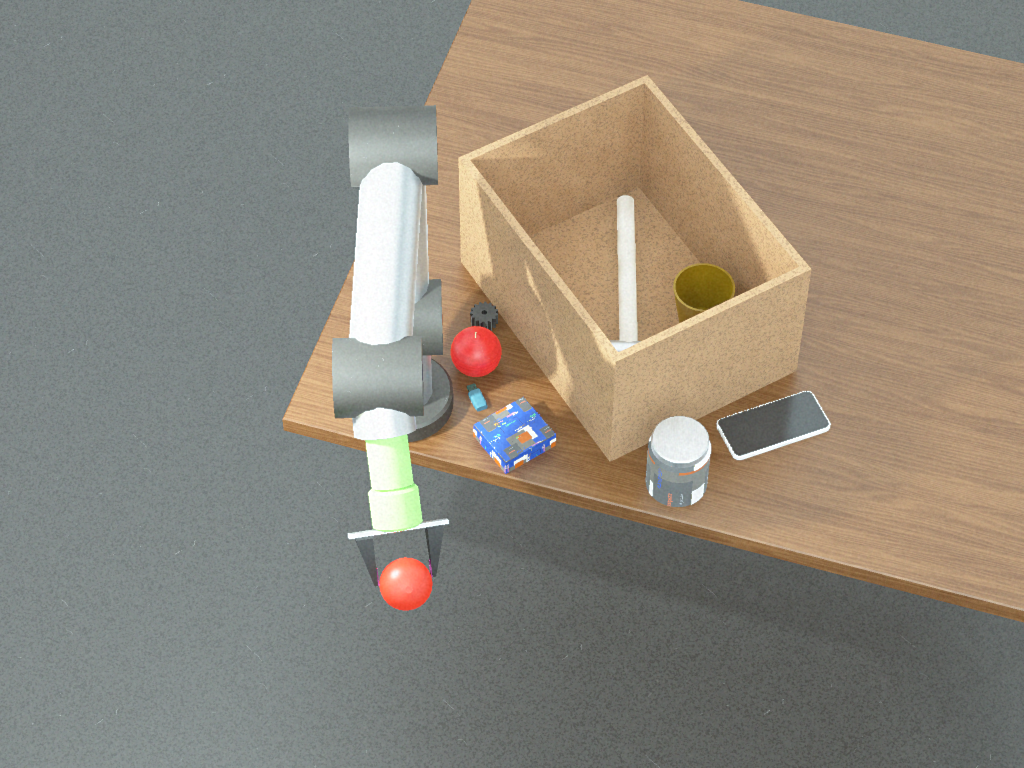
> Depth of the plug at <476, 397> from the viewer (metres)?
3.57 metres
> What's the camera's distance to the hammer at <626, 274> (metres)?
3.67 metres
> How far into the scene is the gear at <484, 315>, counting from the camera (metres)?
3.64 metres
> Say the depth of the point at <683, 492>. Report lengths in metres.
3.44 metres
> Camera-wise, the point at <148, 618> or the point at <529, 286>, which is closer?
the point at <529, 286>
> What is the depth value of the jar at <678, 461> (metres)?
3.39 metres
> distance camera the point at <600, 245>
Report lengths in metres.
3.74 metres
